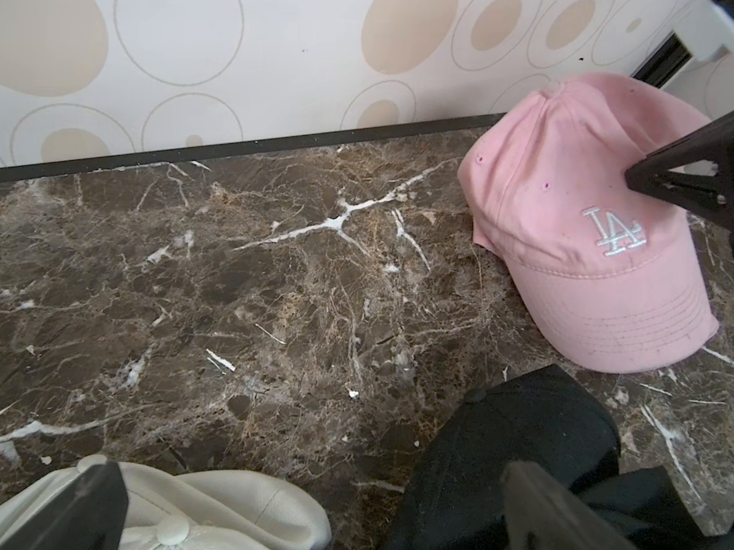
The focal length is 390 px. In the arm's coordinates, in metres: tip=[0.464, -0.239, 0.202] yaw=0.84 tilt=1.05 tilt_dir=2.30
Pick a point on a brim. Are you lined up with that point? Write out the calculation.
Brim: pixel (629, 322)
Where the gripper would land if lowered vertically: (262, 508)
Offset right in the picture: about 0.279 m
Offset up in the picture: about 0.119 m
Picture right, in the arm's axes = (cos(yaw), sin(yaw)) = (cos(0.84), sin(0.84)) = (0.667, 0.745)
Picture up, in the arm's axes = (-sin(yaw), cos(yaw)) = (-0.745, 0.667)
Move = offset right * picture right + offset up * picture up = 0.279 * (0.667, 0.745) + 0.119 * (-0.745, 0.667) = (0.097, 0.287) m
Goal = tip + move = (0.464, -0.239) + (0.097, 0.287) = (0.561, 0.048) m
Distance to move = sqrt(0.097^2 + 0.287^2) = 0.303 m
Lined up (within 0.02 m)? 0.303 >= 0.02, so no
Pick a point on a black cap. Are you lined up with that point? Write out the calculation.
Black cap: pixel (535, 419)
Where the gripper would land if lowered vertically: (262, 508)
Offset right in the picture: about 0.164 m
Offset up in the picture: about 0.045 m
Picture right, in the arm's axes = (cos(yaw), sin(yaw)) = (cos(0.84), sin(0.84)) = (0.667, 0.745)
Picture up, in the arm's axes = (-sin(yaw), cos(yaw)) = (-0.745, 0.667)
Move = offset right * picture right + offset up * picture up = 0.164 * (0.667, 0.745) + 0.045 * (-0.745, 0.667) = (0.076, 0.152) m
Goal = tip + move = (0.464, -0.239) + (0.076, 0.152) = (0.540, -0.087) m
Distance to move = sqrt(0.076^2 + 0.152^2) = 0.170 m
Lined up (within 0.02 m)? 0.170 >= 0.02, so no
